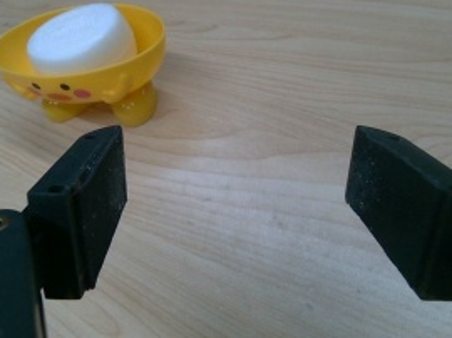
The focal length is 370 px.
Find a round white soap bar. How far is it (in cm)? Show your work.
Position in the image: (82, 40)
Edges: (30, 56), (126, 25)
Span in the image = sqrt((126 - 30)^2 + (56 - 25)^2) = 101 px
Actual span ≈ 6.0 cm
Depth = focal length * actual span / span in the image = 370 * 6.0 / 101 = 22.0 cm
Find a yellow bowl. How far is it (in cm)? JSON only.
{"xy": [118, 84], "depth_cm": 21.5}
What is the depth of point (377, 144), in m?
0.088
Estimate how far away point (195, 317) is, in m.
0.165
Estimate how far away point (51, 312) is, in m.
0.180
